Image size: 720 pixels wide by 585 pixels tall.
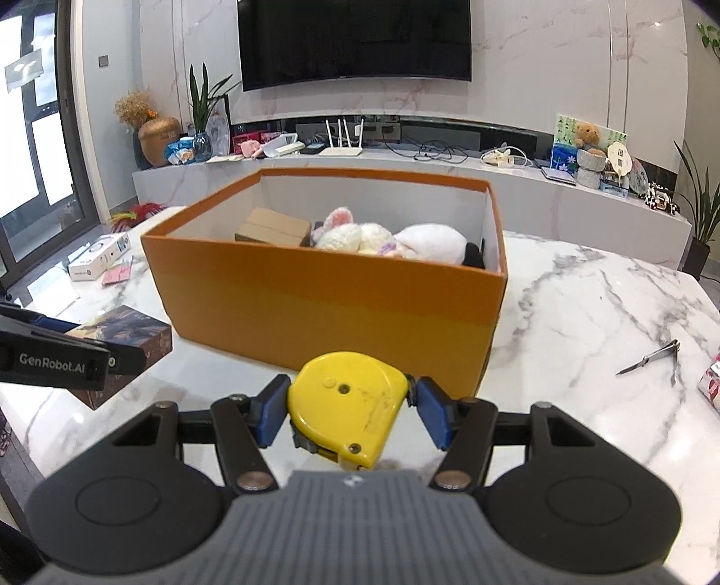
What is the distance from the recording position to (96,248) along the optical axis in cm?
50.7

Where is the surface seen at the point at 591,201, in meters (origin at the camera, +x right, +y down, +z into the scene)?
(1.052, -0.509, 1.180)

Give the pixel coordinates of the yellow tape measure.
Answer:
[347, 405]

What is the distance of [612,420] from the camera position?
227mm

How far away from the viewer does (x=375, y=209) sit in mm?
411

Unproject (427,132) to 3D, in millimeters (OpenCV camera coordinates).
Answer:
(381, -950, 1554)

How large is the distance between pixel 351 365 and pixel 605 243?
1652 mm

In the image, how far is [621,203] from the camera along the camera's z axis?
1.122 meters

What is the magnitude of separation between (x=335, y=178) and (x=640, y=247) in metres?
1.591

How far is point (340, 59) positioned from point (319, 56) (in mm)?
116

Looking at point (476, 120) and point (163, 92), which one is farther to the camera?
point (163, 92)

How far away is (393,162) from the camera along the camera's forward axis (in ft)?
4.726

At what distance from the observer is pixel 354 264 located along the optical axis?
21.0 centimetres

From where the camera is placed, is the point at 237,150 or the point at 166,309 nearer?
the point at 166,309

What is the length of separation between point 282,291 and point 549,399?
0.780 ft

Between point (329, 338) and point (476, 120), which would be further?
point (476, 120)

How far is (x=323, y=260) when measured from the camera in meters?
0.216

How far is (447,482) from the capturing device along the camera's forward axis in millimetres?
60
